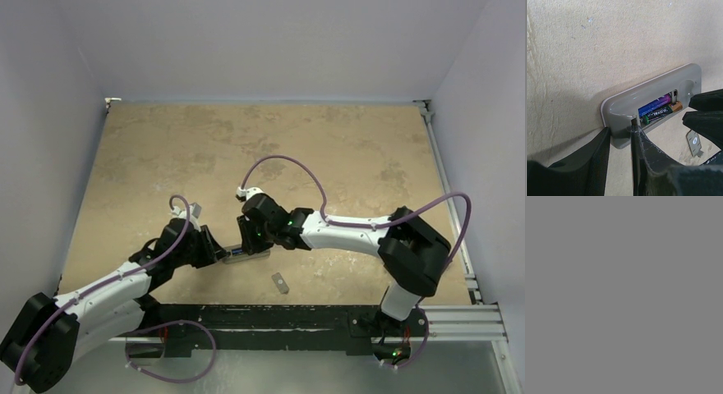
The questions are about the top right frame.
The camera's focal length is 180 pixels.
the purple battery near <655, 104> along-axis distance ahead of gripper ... 1.0 inches.
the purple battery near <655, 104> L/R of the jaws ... Right.
